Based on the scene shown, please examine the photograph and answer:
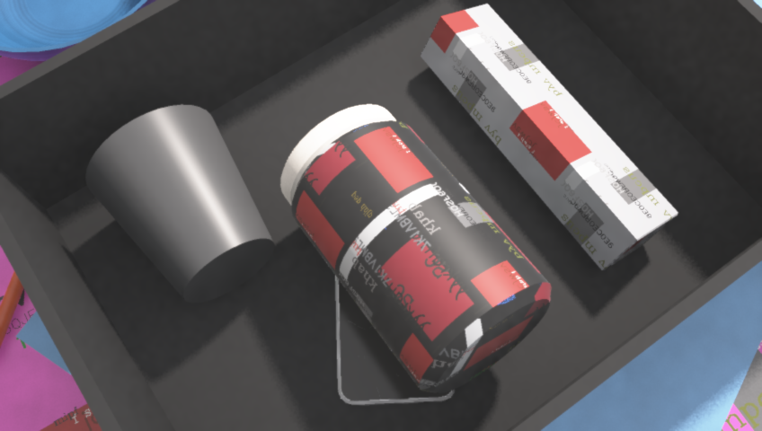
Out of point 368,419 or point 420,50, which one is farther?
point 420,50

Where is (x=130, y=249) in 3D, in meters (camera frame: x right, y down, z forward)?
(-0.162, 0.022, 0.489)

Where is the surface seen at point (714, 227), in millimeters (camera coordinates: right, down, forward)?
(217, 8, 493)

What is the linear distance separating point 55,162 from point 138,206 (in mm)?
84

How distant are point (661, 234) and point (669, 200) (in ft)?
0.083

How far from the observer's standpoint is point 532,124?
0.465 metres

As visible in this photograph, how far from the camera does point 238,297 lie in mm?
477

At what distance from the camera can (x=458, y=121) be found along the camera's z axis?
52.2 cm

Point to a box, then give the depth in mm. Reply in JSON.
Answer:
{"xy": [546, 135], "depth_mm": 461}

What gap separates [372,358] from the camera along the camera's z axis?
45.5 cm

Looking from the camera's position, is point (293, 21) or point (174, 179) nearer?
point (174, 179)

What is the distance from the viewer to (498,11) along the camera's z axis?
1.821 ft

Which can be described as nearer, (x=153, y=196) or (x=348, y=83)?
(x=153, y=196)

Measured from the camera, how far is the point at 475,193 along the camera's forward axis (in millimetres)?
502

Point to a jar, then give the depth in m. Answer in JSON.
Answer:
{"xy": [412, 247], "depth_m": 0.379}

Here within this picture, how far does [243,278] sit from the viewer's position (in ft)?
1.516

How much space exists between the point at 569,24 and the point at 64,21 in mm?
368

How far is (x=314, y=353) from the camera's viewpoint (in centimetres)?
46.4

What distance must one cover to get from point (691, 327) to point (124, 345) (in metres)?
0.351
